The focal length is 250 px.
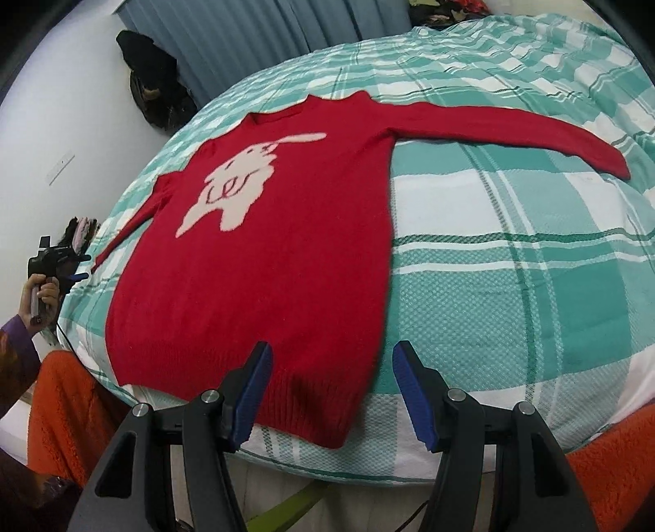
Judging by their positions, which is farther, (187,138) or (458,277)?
(187,138)

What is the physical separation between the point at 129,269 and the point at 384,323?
338 millimetres

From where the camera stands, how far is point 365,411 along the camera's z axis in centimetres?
12.9

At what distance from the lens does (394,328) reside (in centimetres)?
13.6

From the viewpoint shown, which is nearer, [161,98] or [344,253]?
[344,253]

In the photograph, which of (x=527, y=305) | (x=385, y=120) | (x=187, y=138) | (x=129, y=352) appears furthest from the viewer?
(x=187, y=138)

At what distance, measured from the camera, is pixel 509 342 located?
111mm

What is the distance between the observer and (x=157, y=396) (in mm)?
190

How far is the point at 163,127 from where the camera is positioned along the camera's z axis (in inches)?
69.14

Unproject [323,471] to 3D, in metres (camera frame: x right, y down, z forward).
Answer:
(-0.006, 0.133, 0.141)

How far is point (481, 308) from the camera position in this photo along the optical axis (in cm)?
12.4

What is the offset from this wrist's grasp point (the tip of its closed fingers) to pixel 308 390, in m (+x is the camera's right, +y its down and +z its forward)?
(-0.014, 0.025, 0.005)

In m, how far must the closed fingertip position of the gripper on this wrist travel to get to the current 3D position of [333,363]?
0.01

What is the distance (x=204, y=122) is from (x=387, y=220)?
85.2 centimetres

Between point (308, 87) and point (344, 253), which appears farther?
point (308, 87)

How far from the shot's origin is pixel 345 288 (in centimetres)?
15.3

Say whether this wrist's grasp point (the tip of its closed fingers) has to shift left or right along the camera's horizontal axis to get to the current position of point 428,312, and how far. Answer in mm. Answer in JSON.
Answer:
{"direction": "right", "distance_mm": 53}

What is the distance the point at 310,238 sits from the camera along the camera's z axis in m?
0.18

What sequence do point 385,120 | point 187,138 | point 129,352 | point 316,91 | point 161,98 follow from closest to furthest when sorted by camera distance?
1. point 129,352
2. point 385,120
3. point 316,91
4. point 187,138
5. point 161,98

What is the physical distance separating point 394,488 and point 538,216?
0.747ft

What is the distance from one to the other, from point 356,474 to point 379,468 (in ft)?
0.06

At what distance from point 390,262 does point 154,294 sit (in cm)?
22.8

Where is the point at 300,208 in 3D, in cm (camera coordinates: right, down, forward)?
(-2.6, -6.1, 20.3)

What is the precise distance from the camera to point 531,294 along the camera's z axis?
116mm

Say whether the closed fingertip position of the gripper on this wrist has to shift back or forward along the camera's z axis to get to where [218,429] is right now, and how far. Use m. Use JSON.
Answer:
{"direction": "back", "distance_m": 0.067}

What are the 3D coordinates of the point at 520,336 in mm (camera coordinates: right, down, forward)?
(105, 31, 109)

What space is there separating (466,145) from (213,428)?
0.959ft
